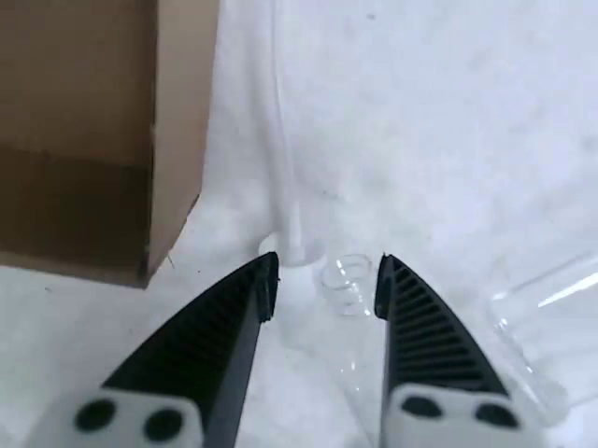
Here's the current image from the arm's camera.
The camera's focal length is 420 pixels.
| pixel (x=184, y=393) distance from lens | 81 mm. |
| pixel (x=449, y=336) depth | 99 mm. |
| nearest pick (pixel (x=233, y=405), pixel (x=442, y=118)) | Pixel (x=233, y=405). |
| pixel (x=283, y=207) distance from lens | 147 mm. |
